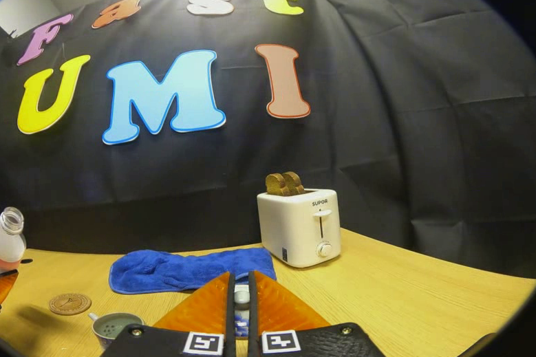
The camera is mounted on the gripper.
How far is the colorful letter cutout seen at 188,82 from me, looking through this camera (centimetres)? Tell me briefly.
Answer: The depth is 64.2 cm.
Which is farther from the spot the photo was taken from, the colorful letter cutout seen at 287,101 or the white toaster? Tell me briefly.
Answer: It would be the colorful letter cutout.
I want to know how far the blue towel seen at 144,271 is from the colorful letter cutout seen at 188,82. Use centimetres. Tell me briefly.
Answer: They're about 63.1 cm apart.
